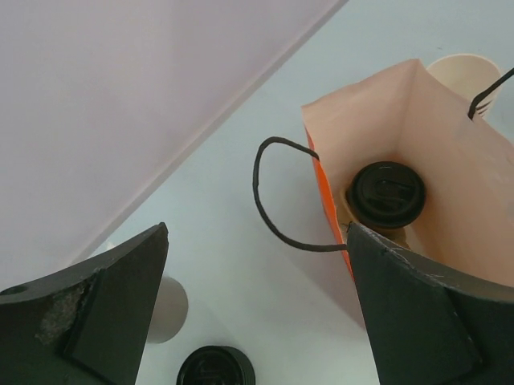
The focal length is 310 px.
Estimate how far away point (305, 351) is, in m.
0.441
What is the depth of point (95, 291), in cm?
8.4
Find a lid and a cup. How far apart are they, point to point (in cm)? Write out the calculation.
Lid: at (213, 365), depth ≈ 40.9 cm
Cup: at (468, 74), depth ≈ 41.7 cm
Difference across the image ≈ 51.6 cm
Depth difference = 41.7 − 40.9 = 0.8 cm
Straight-line distance = √(difference across the image² + depth difference²) = √(51.6² + 0.8²) = 51.6 cm
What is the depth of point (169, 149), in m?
0.637
